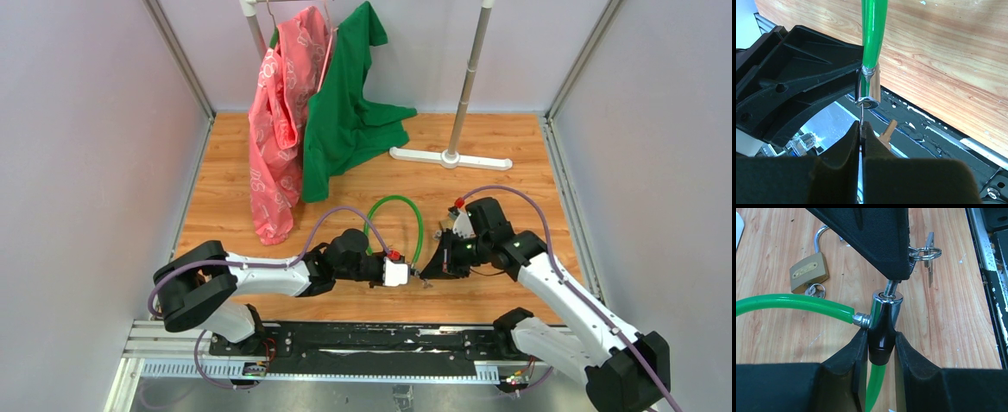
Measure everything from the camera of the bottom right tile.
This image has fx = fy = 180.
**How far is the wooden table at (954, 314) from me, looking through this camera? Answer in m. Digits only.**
0.21

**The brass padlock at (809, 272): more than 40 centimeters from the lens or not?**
No

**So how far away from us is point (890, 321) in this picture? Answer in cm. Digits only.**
12

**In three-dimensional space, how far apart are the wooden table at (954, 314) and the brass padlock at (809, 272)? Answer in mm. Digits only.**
226

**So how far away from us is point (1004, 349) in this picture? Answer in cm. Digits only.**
18

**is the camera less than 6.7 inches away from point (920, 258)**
Yes

